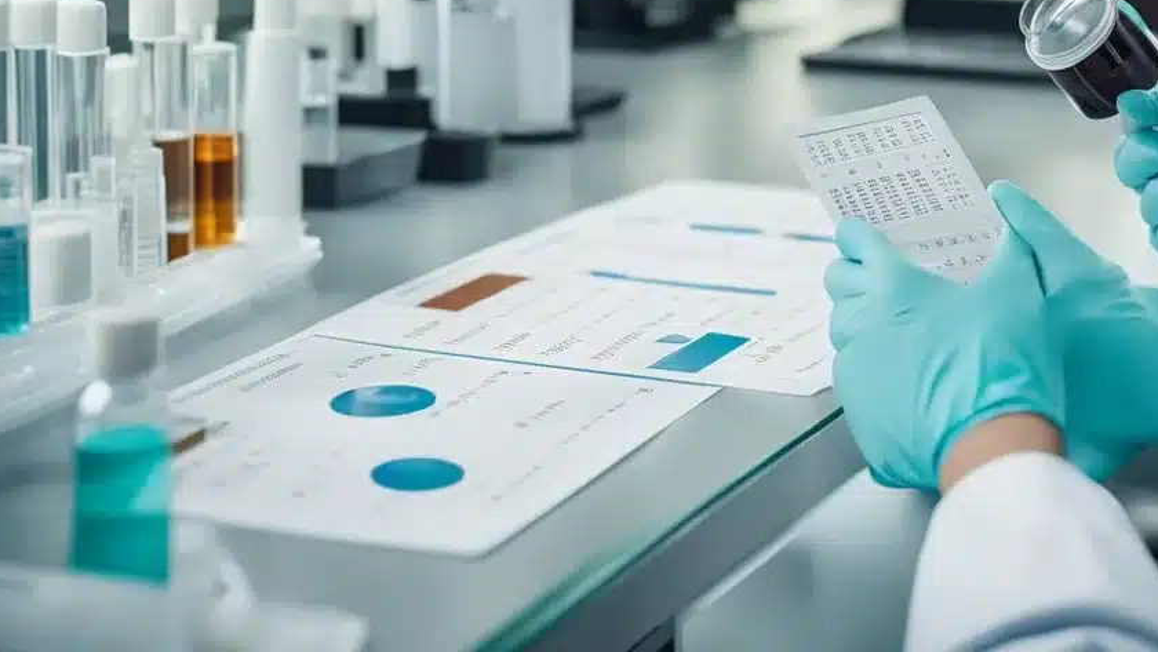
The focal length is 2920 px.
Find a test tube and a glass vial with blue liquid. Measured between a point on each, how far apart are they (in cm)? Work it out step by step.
Test tube: at (167, 104), depth ≈ 139.5 cm
Glass vial with blue liquid: at (122, 451), depth ≈ 105.8 cm
Gap across the image ≈ 13.4 cm
Depth gap = 139.5 − 105.8 = 33.7 cm
Straight-line distance = √(gap across the image² + depth gap²) = √(13.4² + 33.7²) = 36.3 cm
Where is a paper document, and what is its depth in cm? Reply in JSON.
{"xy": [403, 444], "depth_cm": 117.7}
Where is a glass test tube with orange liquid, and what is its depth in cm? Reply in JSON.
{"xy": [215, 145], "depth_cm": 141.0}
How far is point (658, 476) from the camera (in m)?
1.174
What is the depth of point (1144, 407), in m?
1.371
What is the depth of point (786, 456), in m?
1.212
